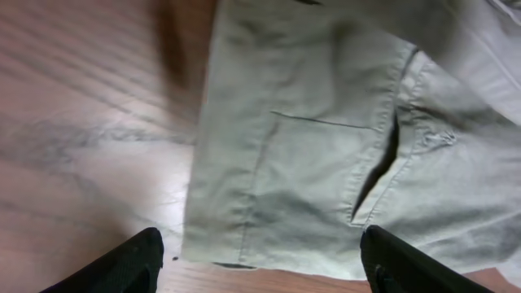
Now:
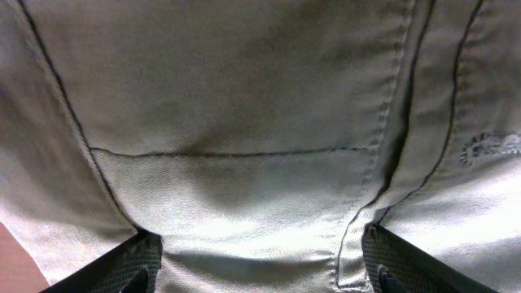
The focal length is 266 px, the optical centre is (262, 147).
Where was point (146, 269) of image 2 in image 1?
on the gripper
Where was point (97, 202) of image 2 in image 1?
[240, 144]
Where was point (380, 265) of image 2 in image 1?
on the gripper
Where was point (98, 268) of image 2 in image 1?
on the gripper
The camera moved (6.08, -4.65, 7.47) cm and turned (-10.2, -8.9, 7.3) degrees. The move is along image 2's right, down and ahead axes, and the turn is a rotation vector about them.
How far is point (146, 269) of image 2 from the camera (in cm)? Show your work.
In image 1: it moves with the camera, so can't triangulate
Depth ≈ 8.4 cm
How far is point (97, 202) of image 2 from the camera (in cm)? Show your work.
In image 1: (240, 144)
Lens distortion: small
Without the rotation = (240, 144) rotated by (10.2, 8.9, -7.3) degrees = (278, 96)
Parallax in x = 278 - 97 = 181 px
Pixels from centre = 278 - 262 = 16 px
Depth = (focal length × move right - pixels from centre × move ahead) / parallax = (266 × 6.08 - 16 × 7.47) / 181 = (1617.28 - 119.52) / 181 = 1497.76 / 181 = 8.3 cm
